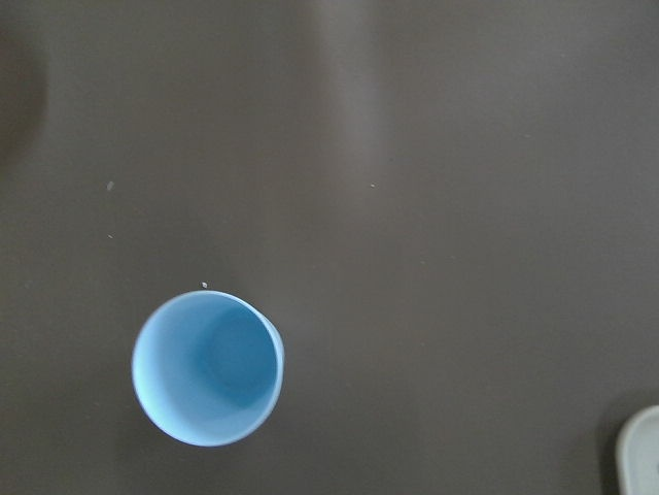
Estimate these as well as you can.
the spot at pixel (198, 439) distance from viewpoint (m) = 0.24
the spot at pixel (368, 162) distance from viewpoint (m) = 0.34
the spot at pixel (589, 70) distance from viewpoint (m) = 0.34
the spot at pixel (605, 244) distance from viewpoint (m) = 0.33
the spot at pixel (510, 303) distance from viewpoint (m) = 0.32
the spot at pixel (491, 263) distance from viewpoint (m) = 0.33
